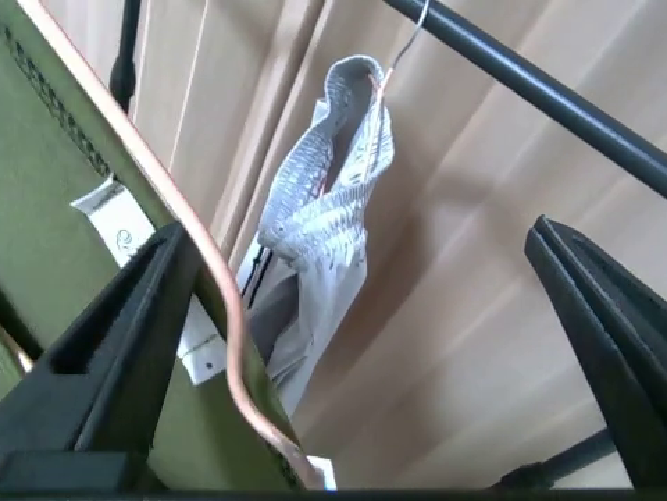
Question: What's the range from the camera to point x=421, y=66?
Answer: I'd say 61.5 cm.

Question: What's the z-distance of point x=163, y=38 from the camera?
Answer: The depth is 86.9 cm.

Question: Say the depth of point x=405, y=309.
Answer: Somewhere near 83.5 cm.

